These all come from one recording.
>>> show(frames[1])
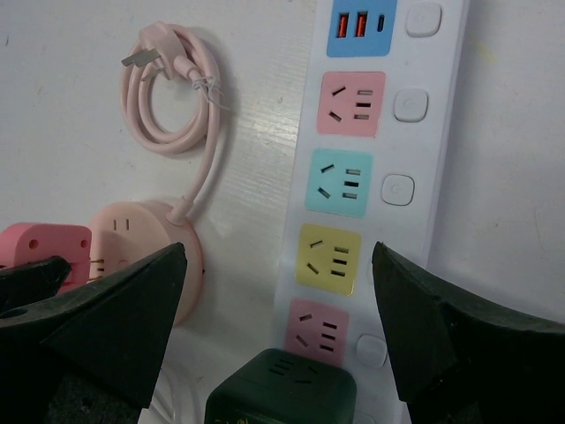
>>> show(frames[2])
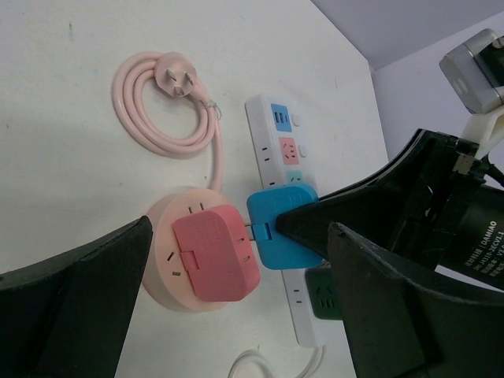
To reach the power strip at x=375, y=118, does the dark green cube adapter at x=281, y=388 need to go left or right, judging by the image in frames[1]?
Right.
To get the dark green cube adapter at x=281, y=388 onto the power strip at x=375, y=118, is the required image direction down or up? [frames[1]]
Up.
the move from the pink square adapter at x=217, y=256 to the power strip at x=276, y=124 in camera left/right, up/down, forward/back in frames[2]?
Right 52 millimeters; up 123 millimeters; forward 161 millimeters.
